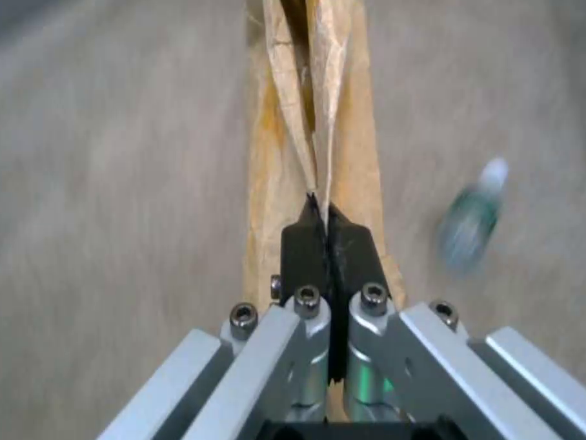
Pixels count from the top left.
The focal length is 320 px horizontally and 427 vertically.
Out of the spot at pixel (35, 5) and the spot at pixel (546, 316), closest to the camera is the spot at pixel (546, 316).
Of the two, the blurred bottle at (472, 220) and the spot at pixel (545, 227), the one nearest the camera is the blurred bottle at (472, 220).
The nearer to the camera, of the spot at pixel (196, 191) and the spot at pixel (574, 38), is the spot at pixel (196, 191).
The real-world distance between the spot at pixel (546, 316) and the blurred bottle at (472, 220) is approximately one hundred forty millimetres.
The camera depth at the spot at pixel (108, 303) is three hundred seventy-one millimetres.
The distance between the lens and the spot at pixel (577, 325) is four hundred seven millimetres.
